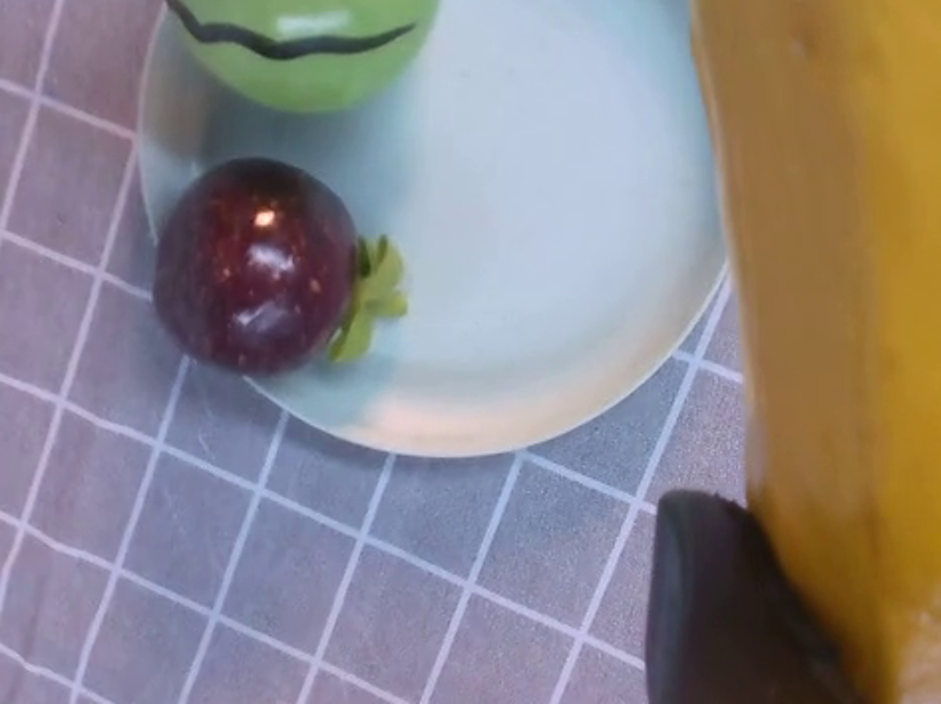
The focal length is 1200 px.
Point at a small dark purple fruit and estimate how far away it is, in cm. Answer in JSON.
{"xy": [251, 261], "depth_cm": 32.9}
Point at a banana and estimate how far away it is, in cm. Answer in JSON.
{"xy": [890, 205], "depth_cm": 8.0}
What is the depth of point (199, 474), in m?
0.409
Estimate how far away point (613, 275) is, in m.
0.360
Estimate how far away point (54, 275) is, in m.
0.412
